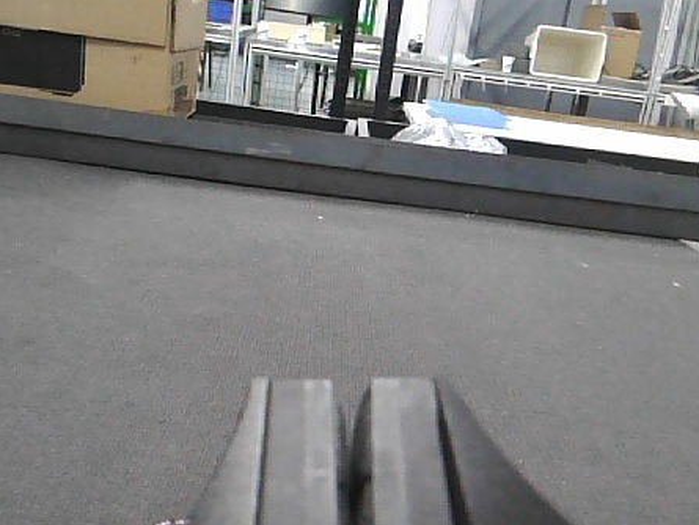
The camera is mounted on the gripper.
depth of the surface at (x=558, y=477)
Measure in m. 0.450
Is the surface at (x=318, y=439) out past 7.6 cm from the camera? Yes
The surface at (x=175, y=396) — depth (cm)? 47.4
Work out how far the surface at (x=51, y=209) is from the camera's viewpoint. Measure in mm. 794
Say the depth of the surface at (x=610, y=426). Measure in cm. 51.5
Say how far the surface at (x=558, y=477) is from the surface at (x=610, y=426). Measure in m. 0.084
